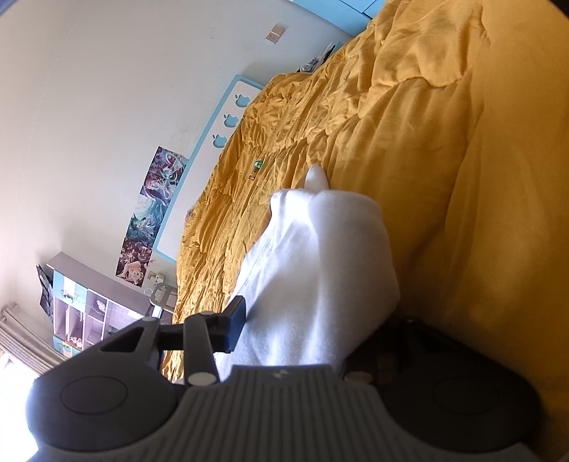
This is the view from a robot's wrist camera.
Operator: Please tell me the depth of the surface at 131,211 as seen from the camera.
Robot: 1.96 meters
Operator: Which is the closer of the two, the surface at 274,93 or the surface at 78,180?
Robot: the surface at 274,93
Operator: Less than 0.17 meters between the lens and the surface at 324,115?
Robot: no
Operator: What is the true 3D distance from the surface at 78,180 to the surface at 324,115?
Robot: 2.29 meters
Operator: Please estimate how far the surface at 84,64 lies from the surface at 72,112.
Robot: 0.44 meters
